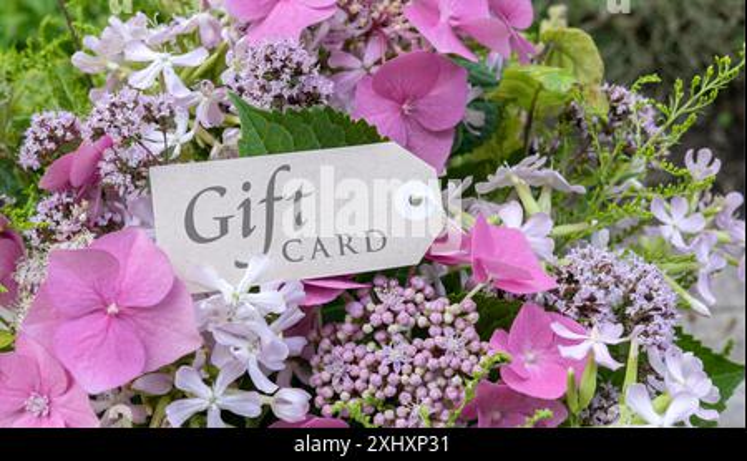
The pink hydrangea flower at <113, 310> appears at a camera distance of 456 millimetres.
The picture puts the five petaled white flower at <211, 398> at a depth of 460 millimetres.
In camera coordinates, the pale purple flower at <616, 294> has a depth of 486 millimetres.
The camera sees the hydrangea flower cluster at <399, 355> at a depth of 467 millimetres.
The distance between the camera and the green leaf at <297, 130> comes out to 492 millimetres.
